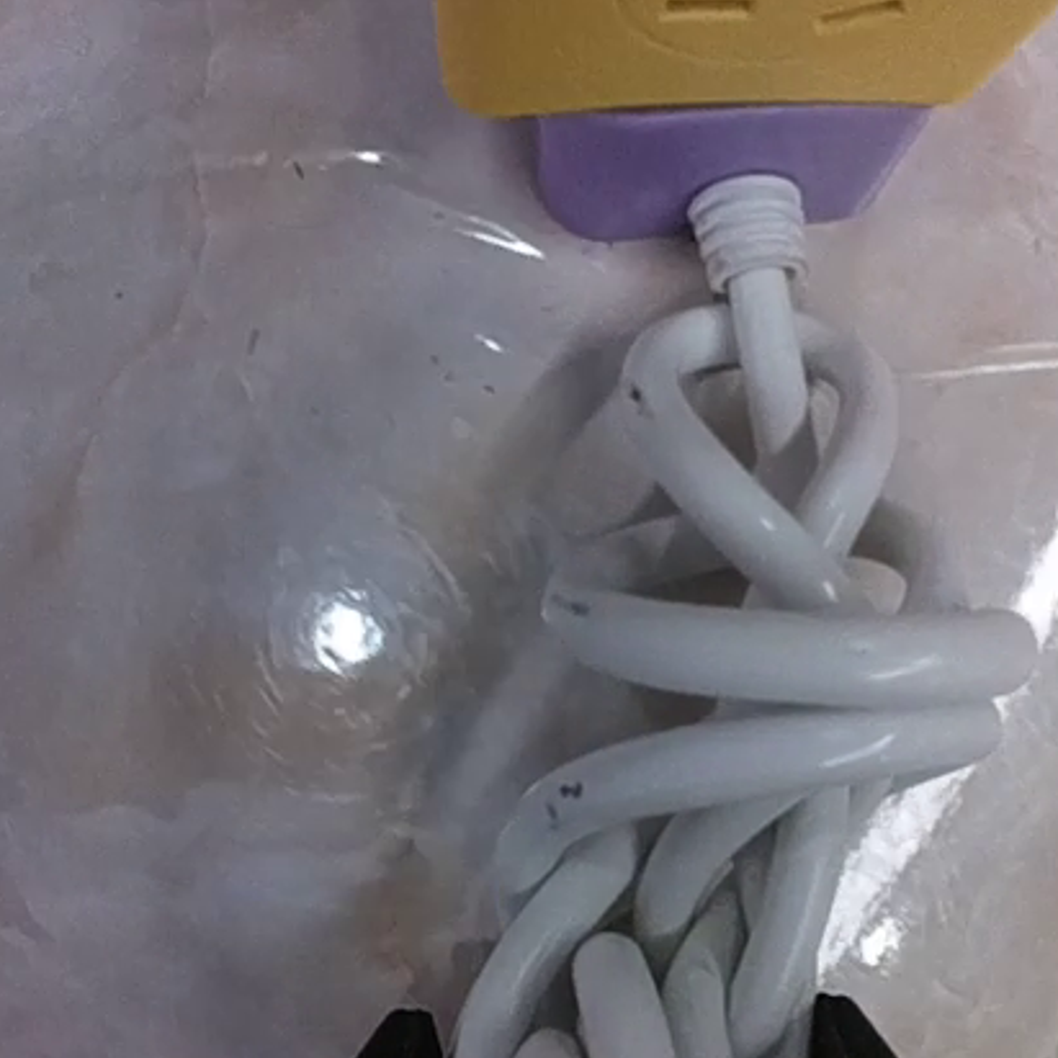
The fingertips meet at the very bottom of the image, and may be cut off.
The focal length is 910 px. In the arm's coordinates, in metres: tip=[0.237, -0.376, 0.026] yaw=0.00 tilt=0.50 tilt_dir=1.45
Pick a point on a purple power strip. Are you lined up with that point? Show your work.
Purple power strip: at (621, 173)
Spot straight below the gripper: (616, 1044)
Offset right in the picture ≈ 0.003 m
Offset up in the picture ≈ 0.099 m
Picture right, in the arm's axes = (cos(yaw), sin(yaw)) = (cos(0.00), sin(0.00)) = (1.000, 0.000)
Picture up, in the arm's axes = (-sin(yaw), cos(yaw)) = (0.000, 1.000)
Move = offset right × picture right + offset up × picture up = 0.003 × (1.000, 0.000) + 0.099 × (0.000, 1.000) = (0.003, 0.099) m
Goal = tip + move = (0.237, -0.376) + (0.003, 0.099) = (0.240, -0.277) m
Length of the move = √(0.003² + 0.099²) = 0.099 m
Lined up (within 0.02 m)? 0.099 ≥ 0.02, so no
